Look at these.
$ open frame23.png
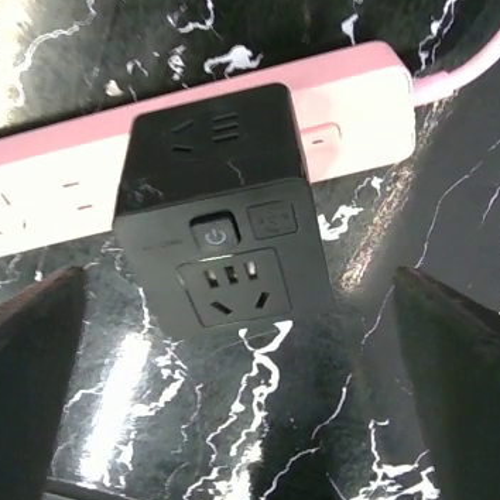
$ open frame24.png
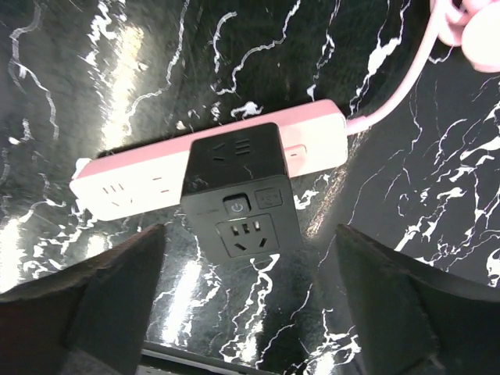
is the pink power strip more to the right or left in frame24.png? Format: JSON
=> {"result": "left"}
